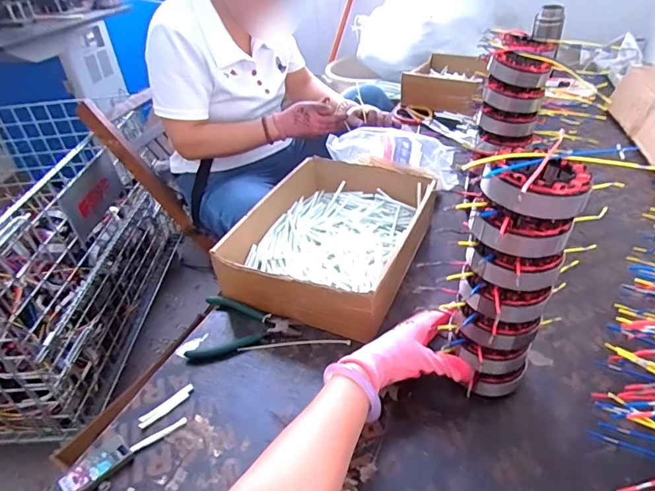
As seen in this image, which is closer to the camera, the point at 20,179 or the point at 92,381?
the point at 92,381

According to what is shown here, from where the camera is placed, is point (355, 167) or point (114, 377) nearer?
point (355, 167)

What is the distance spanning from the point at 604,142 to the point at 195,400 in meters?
1.016

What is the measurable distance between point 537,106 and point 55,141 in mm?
1362

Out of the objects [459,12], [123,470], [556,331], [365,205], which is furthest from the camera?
[459,12]

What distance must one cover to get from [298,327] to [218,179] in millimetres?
582

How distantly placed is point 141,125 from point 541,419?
1.237 metres

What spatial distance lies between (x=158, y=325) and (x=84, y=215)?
0.513 m

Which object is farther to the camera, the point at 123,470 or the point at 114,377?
the point at 114,377

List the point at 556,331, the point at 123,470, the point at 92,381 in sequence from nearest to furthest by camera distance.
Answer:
the point at 123,470 → the point at 556,331 → the point at 92,381

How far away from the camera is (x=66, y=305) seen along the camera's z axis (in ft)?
3.270

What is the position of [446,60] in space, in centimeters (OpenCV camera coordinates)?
(34.2, -53.4, 129.3)

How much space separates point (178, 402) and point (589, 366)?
492 millimetres

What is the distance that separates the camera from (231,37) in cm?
96.1

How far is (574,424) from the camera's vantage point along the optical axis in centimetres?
48.6

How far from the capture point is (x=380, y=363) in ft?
1.509

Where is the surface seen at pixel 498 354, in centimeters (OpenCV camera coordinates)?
(18.1, 11.5, 47.3)

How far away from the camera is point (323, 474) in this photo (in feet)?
1.186

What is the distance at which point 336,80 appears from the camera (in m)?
1.858

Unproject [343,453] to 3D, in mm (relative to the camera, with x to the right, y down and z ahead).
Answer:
(14, 182, 393)

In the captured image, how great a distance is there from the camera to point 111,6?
162.9cm

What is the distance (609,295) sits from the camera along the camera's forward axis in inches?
24.65

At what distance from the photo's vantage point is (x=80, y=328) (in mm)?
997
